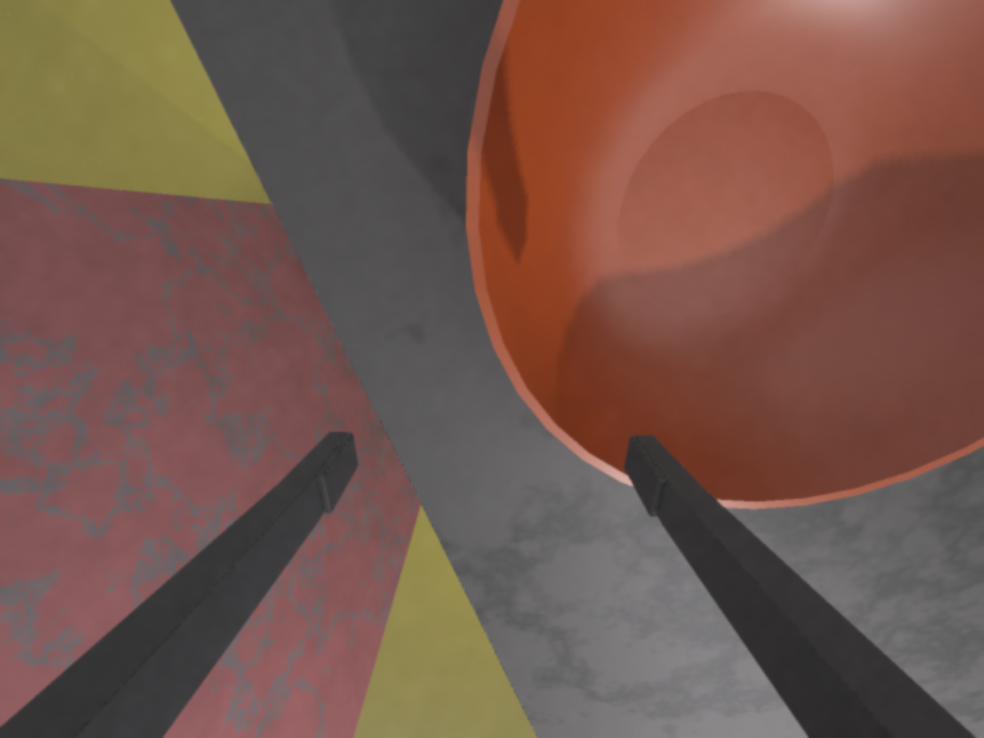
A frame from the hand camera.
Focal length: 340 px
tool tip to the bowl located at (738, 234) ... 4.8 inches
in-plane offset from the gripper axis to the spot at pixel (6, 662) ... 14.1 inches left / 9.5 inches down
the spot at pixel (571, 607) camera distance ... 8.5 inches
remaining stroke from fingertips to the spot at pixel (6, 662) ... 3.0 inches
